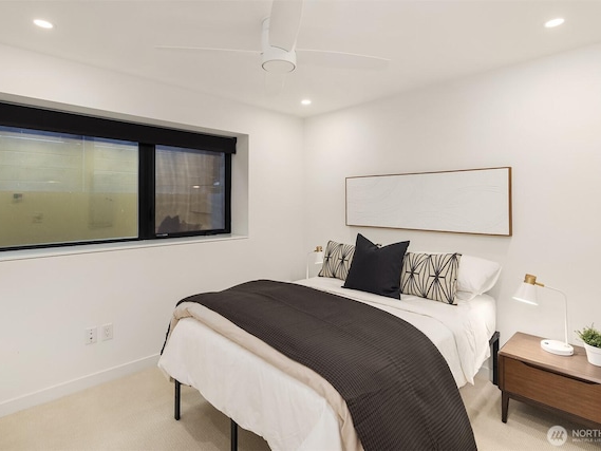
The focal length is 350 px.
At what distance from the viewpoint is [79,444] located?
2.06 metres

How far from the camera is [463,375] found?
80.3 inches

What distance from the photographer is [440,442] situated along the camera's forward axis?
4.97ft

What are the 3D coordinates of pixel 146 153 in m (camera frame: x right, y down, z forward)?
(-1.45, -0.68, 3.32)

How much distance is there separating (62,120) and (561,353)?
12.7 ft

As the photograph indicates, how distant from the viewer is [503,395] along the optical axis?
2227 mm

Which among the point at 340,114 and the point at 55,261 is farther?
the point at 340,114

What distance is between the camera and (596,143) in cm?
224

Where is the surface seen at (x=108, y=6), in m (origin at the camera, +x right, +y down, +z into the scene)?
(-1.02, -1.16, 1.87)

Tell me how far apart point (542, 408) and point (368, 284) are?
130 centimetres

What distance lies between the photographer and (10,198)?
266 cm

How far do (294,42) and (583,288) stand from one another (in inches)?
94.7

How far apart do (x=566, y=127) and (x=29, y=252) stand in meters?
3.90

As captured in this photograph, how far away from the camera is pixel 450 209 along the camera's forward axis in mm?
2918

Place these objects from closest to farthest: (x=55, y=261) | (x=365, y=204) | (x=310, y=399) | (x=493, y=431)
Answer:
1. (x=310, y=399)
2. (x=493, y=431)
3. (x=55, y=261)
4. (x=365, y=204)

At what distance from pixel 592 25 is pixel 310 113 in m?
2.51

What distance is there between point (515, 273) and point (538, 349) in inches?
22.5

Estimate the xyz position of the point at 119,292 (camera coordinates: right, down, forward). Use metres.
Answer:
(-1.45, 0.54, 2.83)

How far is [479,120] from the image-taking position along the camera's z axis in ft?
9.10

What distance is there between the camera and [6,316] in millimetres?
2355

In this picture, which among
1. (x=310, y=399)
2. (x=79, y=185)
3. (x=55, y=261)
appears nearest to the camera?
(x=310, y=399)

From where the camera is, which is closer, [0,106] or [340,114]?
[0,106]

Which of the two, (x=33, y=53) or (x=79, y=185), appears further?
(x=79, y=185)
